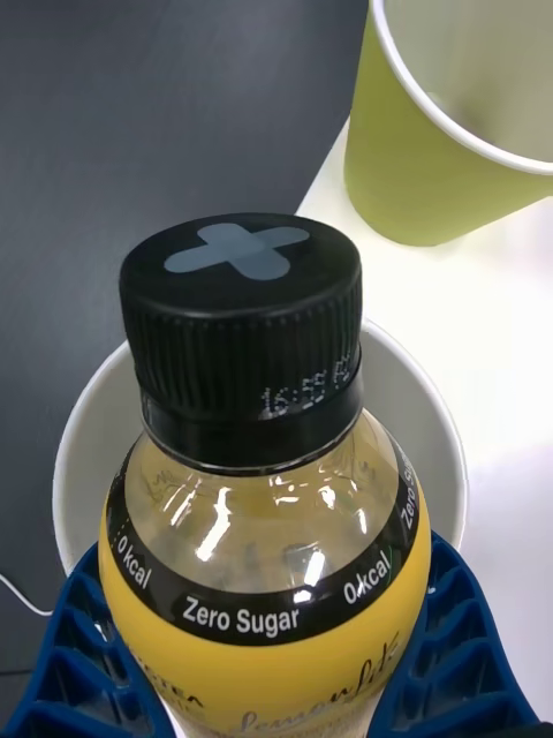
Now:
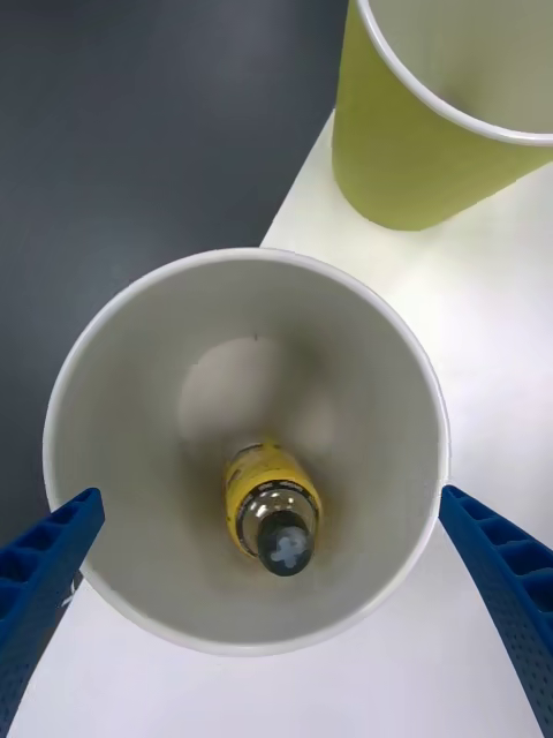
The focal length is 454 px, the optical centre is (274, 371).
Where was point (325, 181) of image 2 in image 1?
[337, 194]
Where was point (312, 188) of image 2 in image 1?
[324, 201]
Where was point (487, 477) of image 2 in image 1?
[494, 498]
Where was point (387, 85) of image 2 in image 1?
[405, 113]
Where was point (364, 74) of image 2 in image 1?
[381, 98]
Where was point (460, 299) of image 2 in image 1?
[471, 316]
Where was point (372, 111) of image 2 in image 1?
[388, 134]
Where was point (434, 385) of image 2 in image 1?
[445, 423]
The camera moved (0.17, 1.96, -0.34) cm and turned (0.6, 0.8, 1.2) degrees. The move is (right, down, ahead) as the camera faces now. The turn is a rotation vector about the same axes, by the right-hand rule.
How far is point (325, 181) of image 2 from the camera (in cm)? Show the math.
In image 1: (337, 194)
Lens distortion: small
With the camera's turn undone = (337, 194) rotated by (-0.6, -0.8, -1.2) degrees = (327, 199)
Disparity in y = 199 - 181 = 18 px
Pixels from centre = 199 - 371 = -172 px
Depth = (focal length * move down - pixels from centre * move ahead) / disparity = (454 * 1.96 - (-172) * (-0.34)) / 18 = (889.84 - 58.48) / 18 = 831.36 / 18 = 46.2 cm
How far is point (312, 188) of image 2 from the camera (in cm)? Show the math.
In image 1: (324, 201)
Lens distortion: small
With the camera's turn undone = (324, 201) rotated by (-0.6, -0.8, -1.2) degrees = (314, 206)
Disparity in y = 206 - 188 = 18 px
Pixels from centre = 206 - 371 = -165 px
Depth = (focal length * move down - pixels from centre * move ahead) / disparity = (454 * 1.96 - (-165) * (-0.34)) / 18 = (889.84 - 56.1) / 18 = 833.74 / 18 = 46.3 cm
